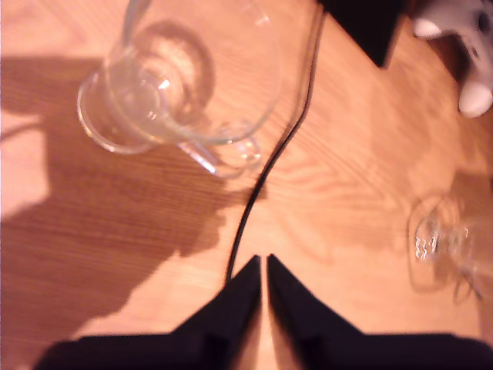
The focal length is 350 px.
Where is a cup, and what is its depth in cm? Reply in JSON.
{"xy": [187, 79], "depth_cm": 24.3}
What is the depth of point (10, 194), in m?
0.18
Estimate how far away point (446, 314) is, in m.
0.44
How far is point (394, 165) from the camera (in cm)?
38.0
